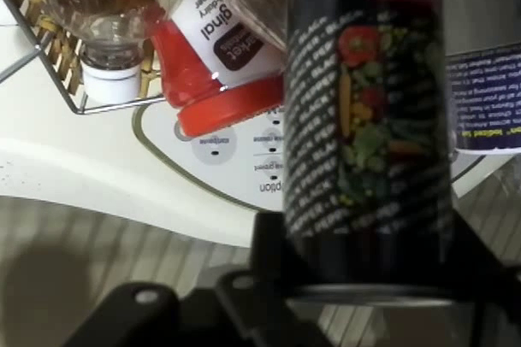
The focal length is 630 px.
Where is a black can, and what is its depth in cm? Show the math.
Pixel: (366, 137)
Opposite edges: (286, 110), (442, 101)
Apparent size = sqrt((442 - 286)**2 + (110 - 101)**2) = 156 px
True size ~ 3.6 cm
Depth = focal length * true size / apparent size = 630 * 3.6 / 156 = 14.5 cm
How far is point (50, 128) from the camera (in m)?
0.450
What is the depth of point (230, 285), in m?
0.125
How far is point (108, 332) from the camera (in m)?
0.109
